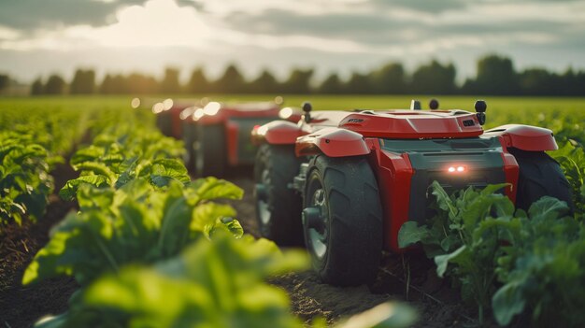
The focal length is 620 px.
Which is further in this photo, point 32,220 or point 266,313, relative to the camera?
point 32,220

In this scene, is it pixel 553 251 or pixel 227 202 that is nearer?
pixel 553 251

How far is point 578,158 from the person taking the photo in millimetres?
4887

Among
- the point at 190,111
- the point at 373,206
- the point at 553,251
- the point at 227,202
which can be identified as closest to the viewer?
the point at 553,251

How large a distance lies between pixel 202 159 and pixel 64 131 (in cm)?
663

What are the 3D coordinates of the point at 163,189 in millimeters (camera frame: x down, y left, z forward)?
(156, 799, 3838)

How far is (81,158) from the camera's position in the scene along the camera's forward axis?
19.0 ft

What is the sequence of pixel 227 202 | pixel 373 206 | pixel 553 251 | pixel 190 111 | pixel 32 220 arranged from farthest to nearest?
pixel 190 111, pixel 227 202, pixel 32 220, pixel 373 206, pixel 553 251

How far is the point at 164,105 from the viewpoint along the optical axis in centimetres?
1711

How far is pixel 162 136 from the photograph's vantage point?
8.80 meters

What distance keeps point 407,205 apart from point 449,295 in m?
0.68

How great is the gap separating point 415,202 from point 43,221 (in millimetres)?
4711

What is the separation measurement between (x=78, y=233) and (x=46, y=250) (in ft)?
0.52

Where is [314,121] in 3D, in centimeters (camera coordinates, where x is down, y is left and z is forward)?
(-40, -20, 579)

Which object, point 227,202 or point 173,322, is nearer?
point 173,322

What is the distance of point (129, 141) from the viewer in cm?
775

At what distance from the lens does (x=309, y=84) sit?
66.2 metres

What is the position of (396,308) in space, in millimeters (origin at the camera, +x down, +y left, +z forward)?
(442, -318, 1896)

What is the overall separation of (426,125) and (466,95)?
46711 millimetres

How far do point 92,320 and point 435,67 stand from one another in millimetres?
55073

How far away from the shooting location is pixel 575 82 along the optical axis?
41531 mm

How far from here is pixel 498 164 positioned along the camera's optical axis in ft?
13.4

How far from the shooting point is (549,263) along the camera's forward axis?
8.86ft
